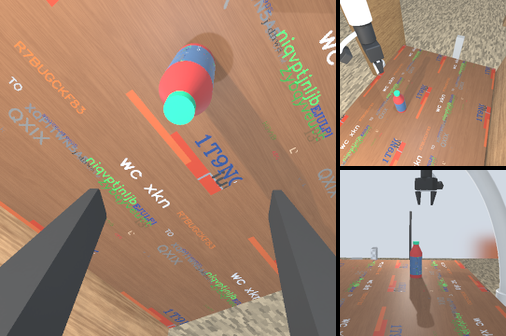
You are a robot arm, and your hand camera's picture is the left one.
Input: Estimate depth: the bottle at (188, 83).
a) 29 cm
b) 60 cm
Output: a
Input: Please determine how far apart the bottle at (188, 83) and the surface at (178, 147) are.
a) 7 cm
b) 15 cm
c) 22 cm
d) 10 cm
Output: c
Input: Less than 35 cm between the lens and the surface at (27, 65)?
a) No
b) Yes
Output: a
